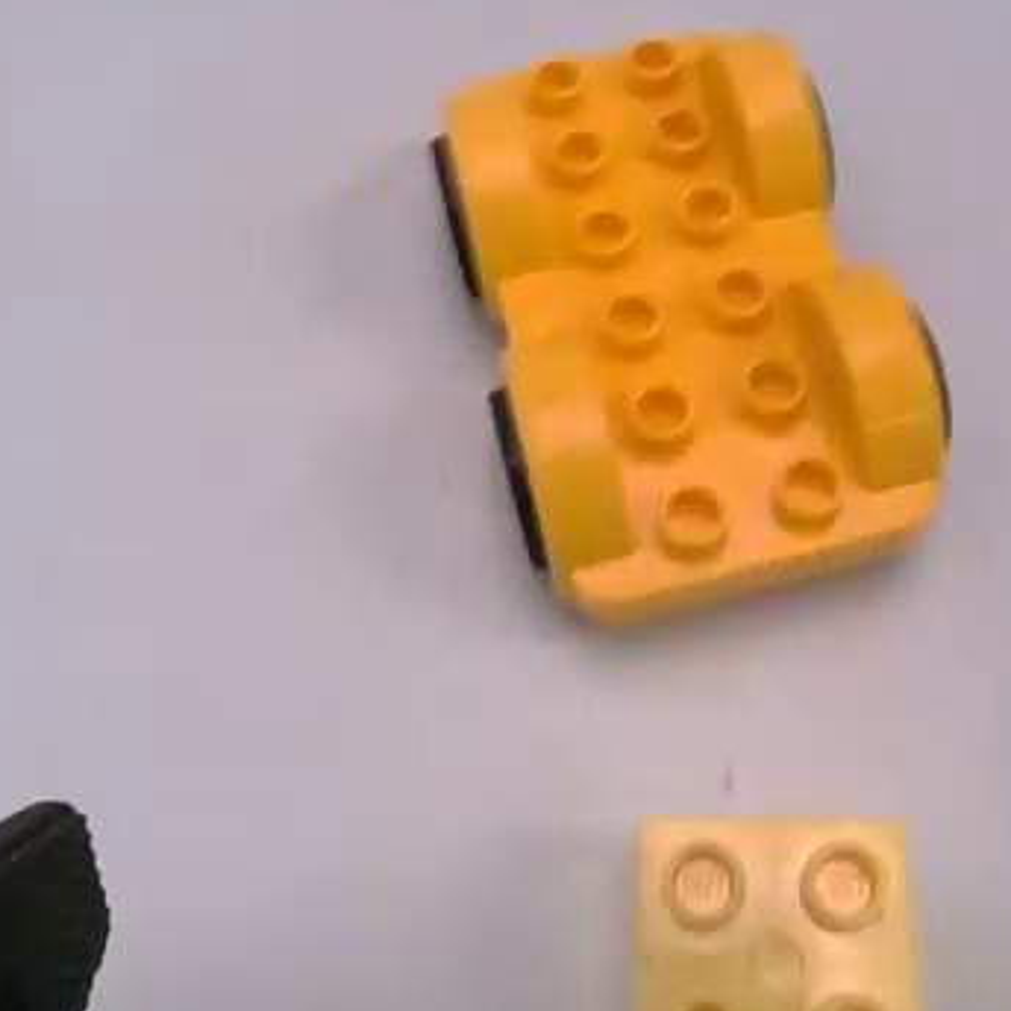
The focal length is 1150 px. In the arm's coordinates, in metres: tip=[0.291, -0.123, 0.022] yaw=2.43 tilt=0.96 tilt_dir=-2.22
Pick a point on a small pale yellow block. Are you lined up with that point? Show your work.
Small pale yellow block: pixel (780, 980)
Going straight down, the gripper lands at: (684, 921)
Error right in the picture ≈ 0.011 m
Error up in the picture ≈ -0.006 m
Picture right, in the arm's axes = (cos(yaw), sin(yaw)) = (cos(2.43), sin(2.43)) = (-0.757, 0.653)
Picture up, in the arm's axes = (-sin(yaw), cos(yaw)) = (-0.653, -0.757)
Move = error right × picture right + error up × picture up = 0.011 × (-0.757, 0.653) + (-0.006) × (-0.653, -0.757) = (-0.004, 0.012) m
New position = tip + move = (0.291, -0.123) + (-0.004, 0.012) = (0.287, -0.111) m
Length of the move = √((-0.004)² + 0.012²) = 0.013 m
Lined up (within 0.02 m)? 0.013 < 0.02, so yes
